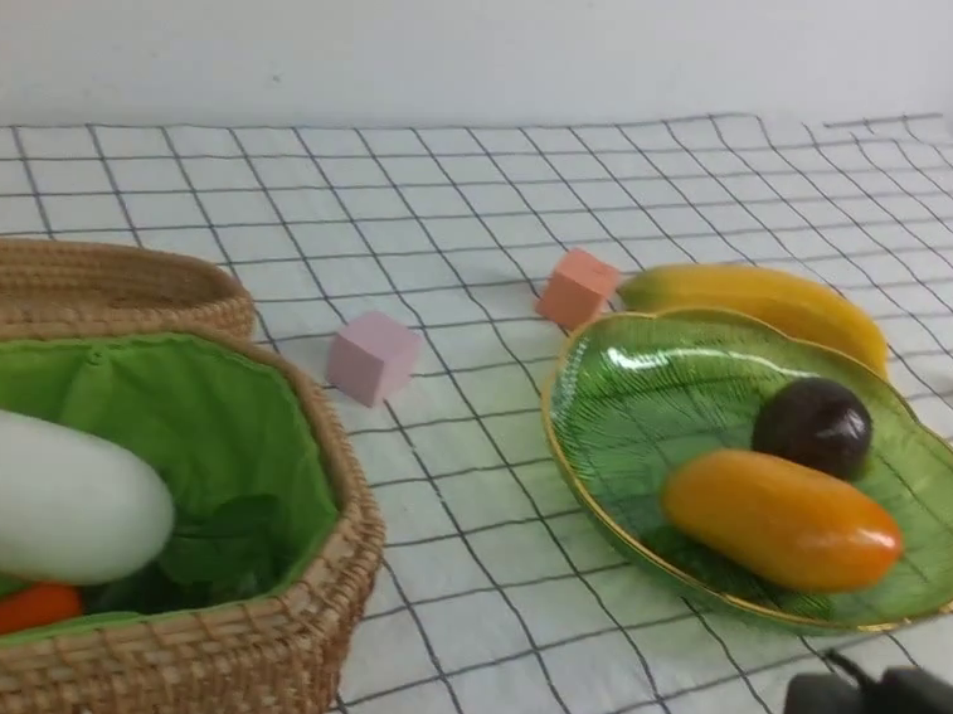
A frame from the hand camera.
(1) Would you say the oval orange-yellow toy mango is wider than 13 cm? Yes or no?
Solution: no
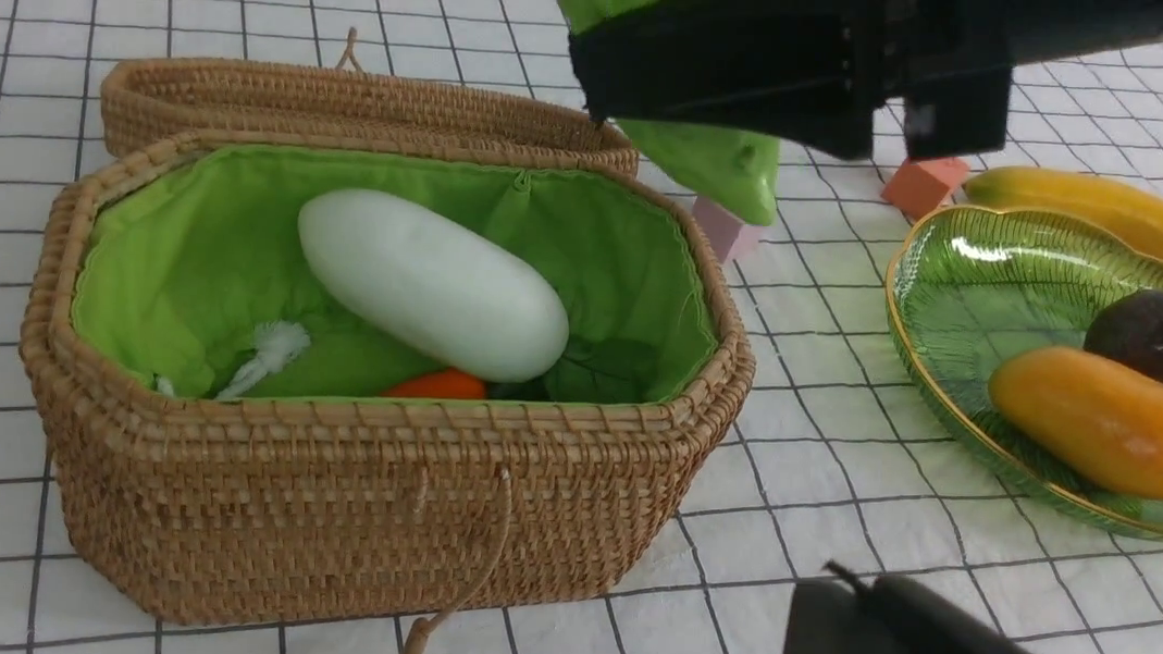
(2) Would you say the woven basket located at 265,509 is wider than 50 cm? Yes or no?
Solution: no
